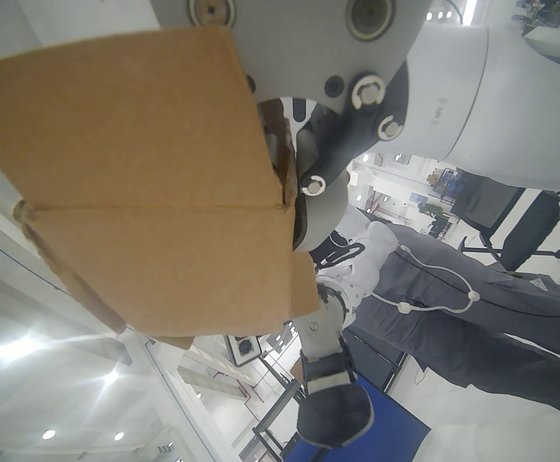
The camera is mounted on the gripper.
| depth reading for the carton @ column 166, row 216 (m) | 0.073 |
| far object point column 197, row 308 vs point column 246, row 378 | point column 246, row 378 |
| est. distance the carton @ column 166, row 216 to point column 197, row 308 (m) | 0.052 |
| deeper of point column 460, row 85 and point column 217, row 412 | point column 217, row 412 |
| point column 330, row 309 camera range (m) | 0.224 |
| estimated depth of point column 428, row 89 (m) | 0.295 |
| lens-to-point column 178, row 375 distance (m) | 5.169 |
